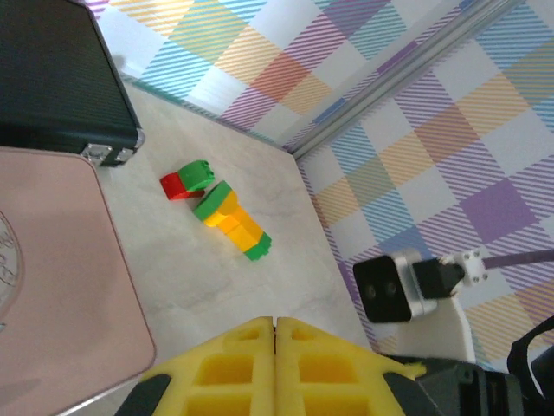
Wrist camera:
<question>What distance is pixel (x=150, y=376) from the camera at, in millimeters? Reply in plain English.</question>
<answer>Pixel (x=150, y=376) has a depth from the camera of 63 millimeters.</answer>
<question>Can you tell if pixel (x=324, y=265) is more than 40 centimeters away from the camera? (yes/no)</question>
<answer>yes</answer>
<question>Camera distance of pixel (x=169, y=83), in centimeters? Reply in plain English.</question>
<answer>The z-distance from the camera to pixel (x=169, y=83) is 56.2 centimeters.</answer>
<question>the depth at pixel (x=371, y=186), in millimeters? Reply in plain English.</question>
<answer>Along the camera's viewing axis, pixel (x=371, y=186) is 745 millimeters out.</answer>
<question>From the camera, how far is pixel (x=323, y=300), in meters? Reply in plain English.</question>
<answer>Pixel (x=323, y=300) has a depth from the camera of 0.595 meters.</answer>
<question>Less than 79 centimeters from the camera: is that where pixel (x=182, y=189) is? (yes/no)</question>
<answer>yes</answer>
